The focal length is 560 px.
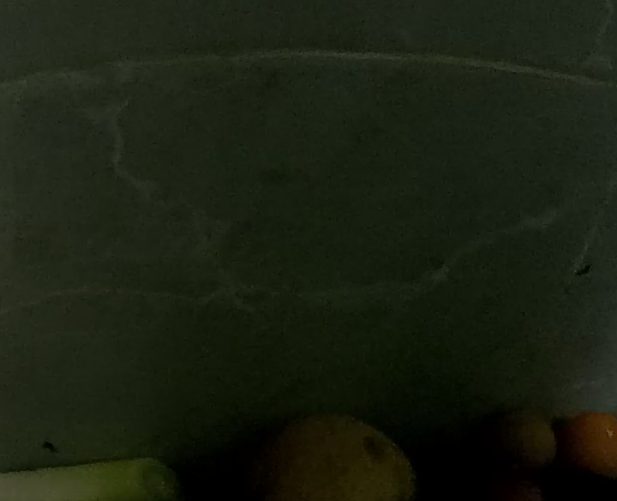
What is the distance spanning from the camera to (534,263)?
0.430ft

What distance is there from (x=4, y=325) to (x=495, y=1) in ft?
0.397

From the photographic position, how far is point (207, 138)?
98mm

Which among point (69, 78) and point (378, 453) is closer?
point (69, 78)

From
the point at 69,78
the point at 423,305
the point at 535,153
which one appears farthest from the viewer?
the point at 423,305

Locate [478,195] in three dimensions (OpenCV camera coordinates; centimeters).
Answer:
(3.6, -1.3, 11.6)

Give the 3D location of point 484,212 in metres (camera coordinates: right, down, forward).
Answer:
(0.038, -0.009, 0.119)

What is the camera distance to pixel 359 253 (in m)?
0.121

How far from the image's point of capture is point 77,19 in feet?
0.261

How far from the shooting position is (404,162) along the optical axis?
0.354ft

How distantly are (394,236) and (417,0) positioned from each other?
51 millimetres

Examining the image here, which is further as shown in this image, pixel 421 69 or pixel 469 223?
pixel 469 223

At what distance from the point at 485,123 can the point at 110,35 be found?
70mm

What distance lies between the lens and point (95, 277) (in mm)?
112

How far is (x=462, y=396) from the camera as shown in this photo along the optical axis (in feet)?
0.531

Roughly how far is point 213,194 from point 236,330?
38mm

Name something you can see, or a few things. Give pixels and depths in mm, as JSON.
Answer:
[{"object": "grey marbled tile wall", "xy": [327, 175], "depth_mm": 107}, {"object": "large yellow fruit", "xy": [335, 490], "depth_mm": 128}, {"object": "pale green leek stalk", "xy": [80, 486], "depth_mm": 147}]

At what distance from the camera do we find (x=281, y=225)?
0.113 metres
